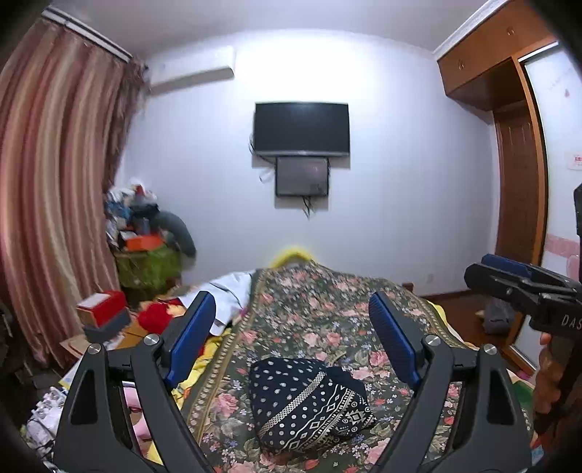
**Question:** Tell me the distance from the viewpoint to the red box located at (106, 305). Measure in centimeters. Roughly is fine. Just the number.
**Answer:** 77

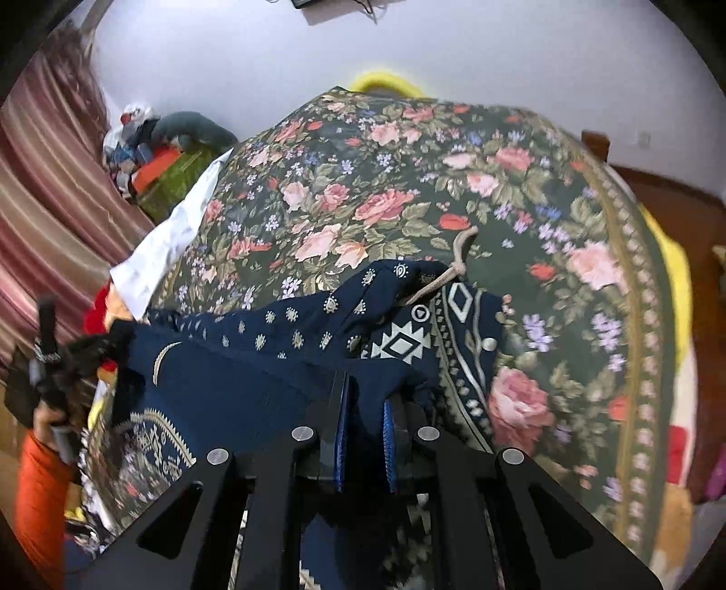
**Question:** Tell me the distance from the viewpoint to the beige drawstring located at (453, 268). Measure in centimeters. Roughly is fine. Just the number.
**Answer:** 17

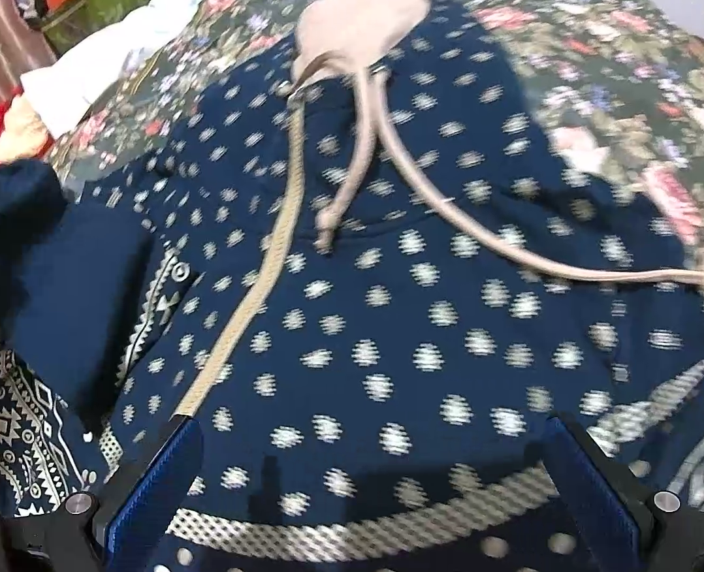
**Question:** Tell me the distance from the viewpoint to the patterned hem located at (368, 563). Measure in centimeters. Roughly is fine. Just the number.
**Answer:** 13

